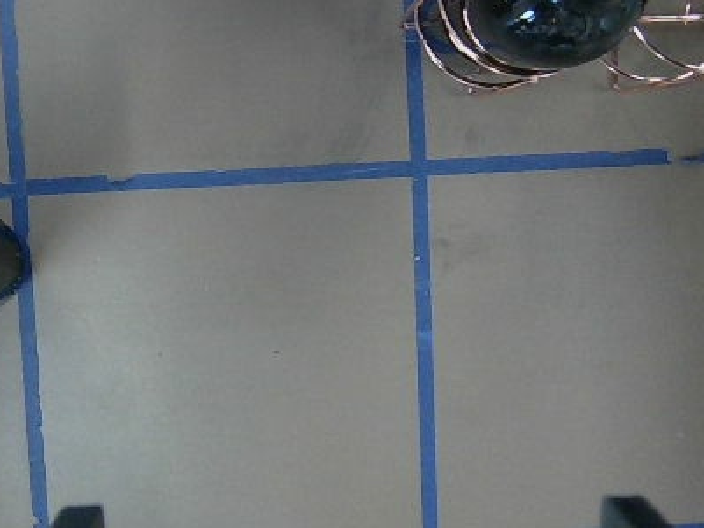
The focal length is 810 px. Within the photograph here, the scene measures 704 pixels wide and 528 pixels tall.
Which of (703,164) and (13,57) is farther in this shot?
(703,164)

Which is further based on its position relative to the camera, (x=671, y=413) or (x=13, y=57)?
(x=671, y=413)

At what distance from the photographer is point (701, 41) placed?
0.501 meters

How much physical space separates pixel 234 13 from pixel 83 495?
1.033 ft

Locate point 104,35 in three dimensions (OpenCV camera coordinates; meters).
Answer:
(-0.148, -0.137, 0.472)

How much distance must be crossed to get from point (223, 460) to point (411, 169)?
0.217 metres

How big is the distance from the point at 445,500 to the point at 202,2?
34.5cm

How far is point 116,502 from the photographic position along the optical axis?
512 millimetres

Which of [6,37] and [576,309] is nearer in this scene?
[6,37]

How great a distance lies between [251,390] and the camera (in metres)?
0.510

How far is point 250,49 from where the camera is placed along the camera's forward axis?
0.480m

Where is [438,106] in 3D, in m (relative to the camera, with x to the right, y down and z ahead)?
(0.052, -0.096, 0.495)

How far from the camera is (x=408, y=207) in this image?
19.76 inches

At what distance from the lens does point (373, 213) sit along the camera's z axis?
1.642 feet

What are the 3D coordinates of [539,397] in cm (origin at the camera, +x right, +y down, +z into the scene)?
(11.7, 8.3, 52.6)

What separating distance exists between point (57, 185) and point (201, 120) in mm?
97

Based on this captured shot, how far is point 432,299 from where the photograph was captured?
1.677ft

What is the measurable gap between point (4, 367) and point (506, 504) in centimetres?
32.7

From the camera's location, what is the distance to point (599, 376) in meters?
0.527

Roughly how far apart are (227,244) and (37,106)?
0.142 m

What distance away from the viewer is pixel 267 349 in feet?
1.663
